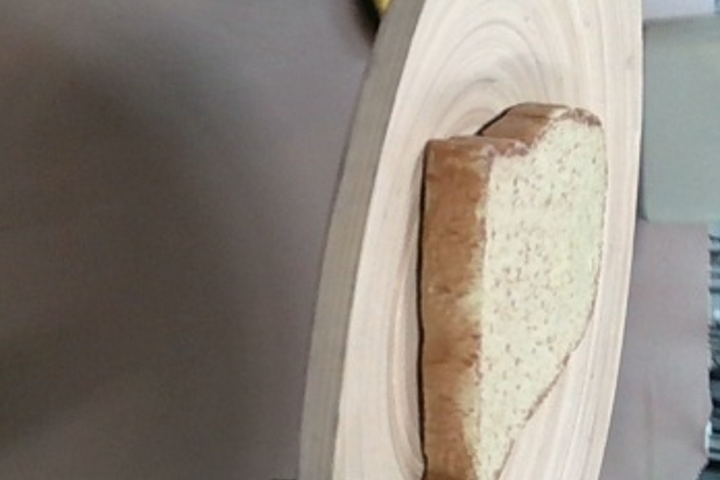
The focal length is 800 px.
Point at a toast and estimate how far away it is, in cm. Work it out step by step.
Position in the image: (520, 290)
Edges: (500, 478), (518, 106)
Apparent span = √((518 - 500)² + (478 - 106)²) = 372 px
Physical span ≈ 12.1 cm
Distance from the camera = focal length × physical span / apparent span = 800 × 12.1 / 372 = 26.0 cm
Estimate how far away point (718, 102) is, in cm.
90.9
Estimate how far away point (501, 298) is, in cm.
23.9
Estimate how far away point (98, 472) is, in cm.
30.6
